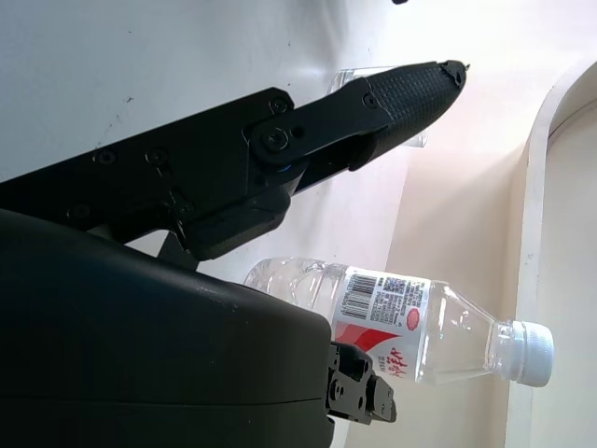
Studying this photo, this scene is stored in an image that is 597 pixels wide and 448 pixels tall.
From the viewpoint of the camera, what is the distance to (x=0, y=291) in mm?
45
